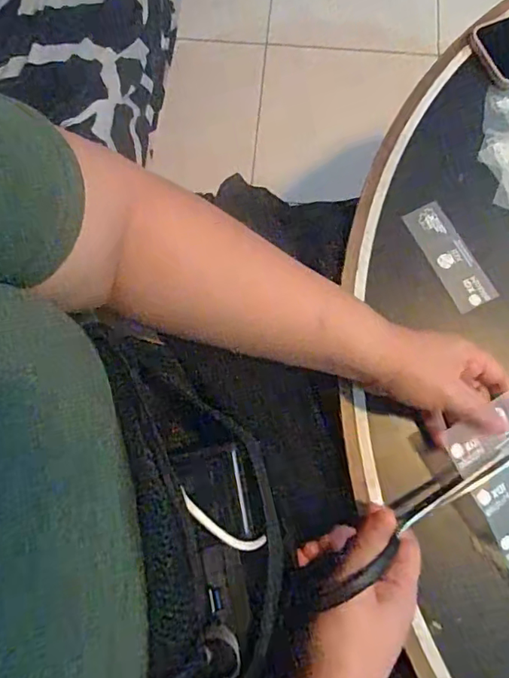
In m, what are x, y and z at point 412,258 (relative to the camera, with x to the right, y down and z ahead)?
(0.144, -0.076, 0.457)

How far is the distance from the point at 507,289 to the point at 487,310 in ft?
0.092

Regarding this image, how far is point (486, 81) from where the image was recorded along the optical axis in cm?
48.1

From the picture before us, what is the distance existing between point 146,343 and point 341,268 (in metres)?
0.204

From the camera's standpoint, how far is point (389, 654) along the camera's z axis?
1.152 ft

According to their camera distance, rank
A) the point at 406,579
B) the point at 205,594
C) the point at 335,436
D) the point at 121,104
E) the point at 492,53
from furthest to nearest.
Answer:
1. the point at 121,104
2. the point at 492,53
3. the point at 335,436
4. the point at 406,579
5. the point at 205,594

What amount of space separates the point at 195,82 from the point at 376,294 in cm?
104.2

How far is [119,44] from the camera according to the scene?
91.6cm

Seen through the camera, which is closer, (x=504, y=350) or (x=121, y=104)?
(x=504, y=350)

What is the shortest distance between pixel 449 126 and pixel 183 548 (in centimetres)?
43.1

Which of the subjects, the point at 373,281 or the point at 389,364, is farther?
the point at 373,281

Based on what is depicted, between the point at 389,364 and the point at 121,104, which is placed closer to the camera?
the point at 389,364

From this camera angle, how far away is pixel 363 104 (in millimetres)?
1233

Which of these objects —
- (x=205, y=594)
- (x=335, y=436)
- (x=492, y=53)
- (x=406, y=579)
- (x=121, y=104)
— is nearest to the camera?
(x=205, y=594)

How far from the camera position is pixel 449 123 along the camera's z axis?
475 mm

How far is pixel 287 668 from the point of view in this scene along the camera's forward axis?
32.6cm

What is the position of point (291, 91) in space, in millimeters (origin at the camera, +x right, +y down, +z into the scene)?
(96, -646, 1250)

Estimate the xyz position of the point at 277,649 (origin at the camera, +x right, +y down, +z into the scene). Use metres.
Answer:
(0.014, 0.179, 0.330)

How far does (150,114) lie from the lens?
105.5cm

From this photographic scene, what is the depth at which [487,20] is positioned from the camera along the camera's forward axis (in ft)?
1.620

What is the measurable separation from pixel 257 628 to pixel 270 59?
1.235 metres

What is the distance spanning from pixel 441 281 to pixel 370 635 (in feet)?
0.899

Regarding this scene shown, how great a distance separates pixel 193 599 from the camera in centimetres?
33.2
